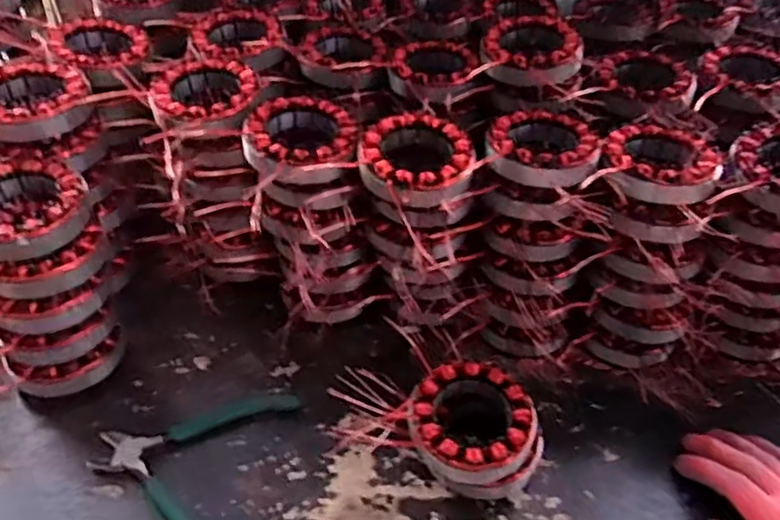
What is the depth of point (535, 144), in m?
0.497
